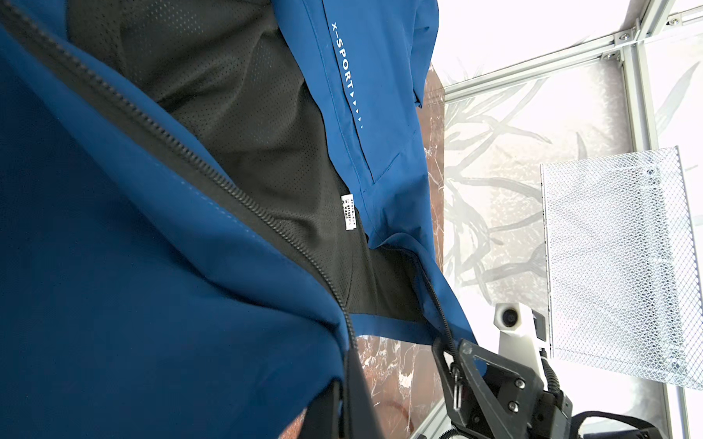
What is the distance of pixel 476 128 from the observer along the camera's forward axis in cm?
72.7

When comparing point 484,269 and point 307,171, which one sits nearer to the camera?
point 307,171

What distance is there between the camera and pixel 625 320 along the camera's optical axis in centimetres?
50.3

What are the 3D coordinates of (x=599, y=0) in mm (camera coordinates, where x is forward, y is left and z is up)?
(509, -470, 390)

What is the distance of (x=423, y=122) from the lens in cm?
56.2

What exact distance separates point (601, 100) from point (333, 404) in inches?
31.86

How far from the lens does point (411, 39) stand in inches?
13.24

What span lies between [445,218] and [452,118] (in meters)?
0.276

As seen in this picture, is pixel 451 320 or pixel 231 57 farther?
pixel 451 320

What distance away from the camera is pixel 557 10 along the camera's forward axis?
534 mm

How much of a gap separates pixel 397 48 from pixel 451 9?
0.366 metres

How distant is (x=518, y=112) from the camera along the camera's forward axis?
676mm

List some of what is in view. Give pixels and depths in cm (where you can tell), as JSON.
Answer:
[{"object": "small white tag", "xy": [349, 211], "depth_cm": 28.7}, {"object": "zipper", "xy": [172, 144]}]

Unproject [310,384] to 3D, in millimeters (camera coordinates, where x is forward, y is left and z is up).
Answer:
(77, 12, -45)

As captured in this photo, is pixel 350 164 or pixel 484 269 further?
pixel 484 269

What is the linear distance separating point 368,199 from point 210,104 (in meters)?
0.201

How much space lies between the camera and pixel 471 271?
26.93 inches

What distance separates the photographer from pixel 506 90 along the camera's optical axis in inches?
27.45
